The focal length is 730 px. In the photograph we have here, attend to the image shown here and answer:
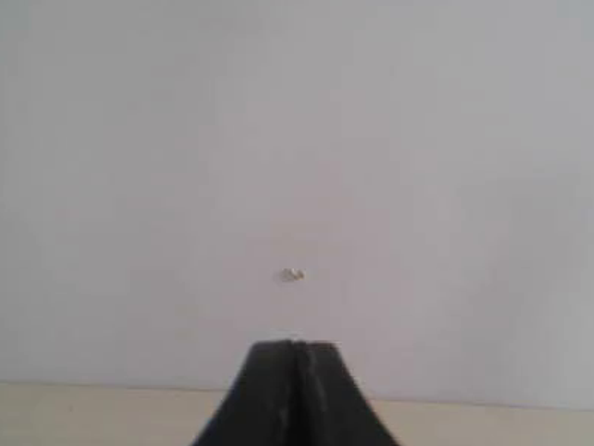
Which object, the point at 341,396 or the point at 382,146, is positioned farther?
the point at 382,146

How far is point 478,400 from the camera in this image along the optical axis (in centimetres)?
76.7

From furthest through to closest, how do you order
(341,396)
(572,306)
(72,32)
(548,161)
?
(572,306) > (548,161) > (72,32) > (341,396)

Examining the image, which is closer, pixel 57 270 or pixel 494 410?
pixel 57 270

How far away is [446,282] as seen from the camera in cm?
72.0

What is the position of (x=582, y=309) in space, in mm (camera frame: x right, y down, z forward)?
(289, 87, 752)

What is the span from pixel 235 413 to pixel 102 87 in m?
0.564

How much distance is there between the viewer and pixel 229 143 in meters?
0.647

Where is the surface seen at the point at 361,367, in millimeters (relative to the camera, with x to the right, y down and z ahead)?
(64, 143, 735)

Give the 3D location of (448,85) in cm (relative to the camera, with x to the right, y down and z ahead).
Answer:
(13.7, -12.4, 66.1)

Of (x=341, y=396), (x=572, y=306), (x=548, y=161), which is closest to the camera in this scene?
(x=341, y=396)

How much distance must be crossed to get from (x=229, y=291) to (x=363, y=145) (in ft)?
0.606

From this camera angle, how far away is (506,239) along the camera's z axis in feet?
2.349

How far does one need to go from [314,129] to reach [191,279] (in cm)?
17.9

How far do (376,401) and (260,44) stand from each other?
0.372m

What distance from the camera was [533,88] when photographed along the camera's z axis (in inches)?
26.53

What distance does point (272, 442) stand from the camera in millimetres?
86

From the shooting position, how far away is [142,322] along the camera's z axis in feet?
2.248

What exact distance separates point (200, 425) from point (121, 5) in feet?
1.202

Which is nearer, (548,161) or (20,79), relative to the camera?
(20,79)

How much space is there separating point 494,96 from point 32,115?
0.408m

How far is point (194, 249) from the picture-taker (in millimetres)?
671

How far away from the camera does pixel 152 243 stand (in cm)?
66.4
